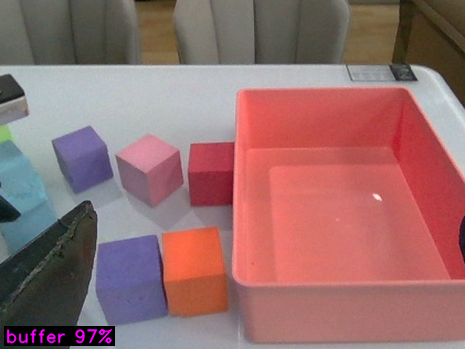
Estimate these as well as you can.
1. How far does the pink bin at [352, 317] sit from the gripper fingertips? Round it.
13 in.
